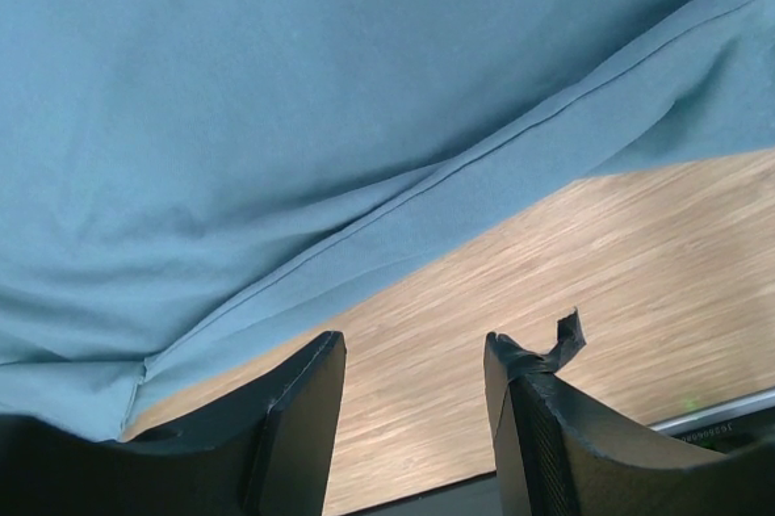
Query: How far in front of the end effector tip, along its axis, is the cloth located at (239, 149)?
Result: 12.9cm
Query: Which way, and how far, should the hand shift sideways to be centered on the cloth located at (239, 149)?
Result: left: 8.7cm
